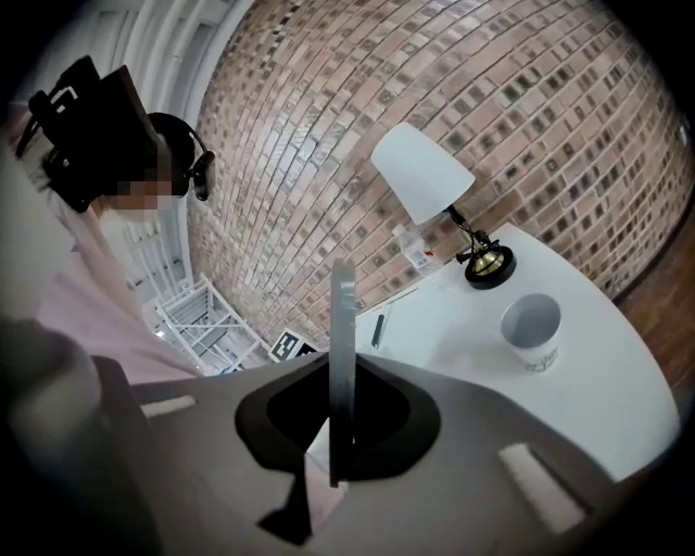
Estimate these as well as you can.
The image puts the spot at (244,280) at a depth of 45.6 inches.
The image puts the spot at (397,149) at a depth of 9.7 inches.
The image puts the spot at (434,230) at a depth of 19.4 inches.
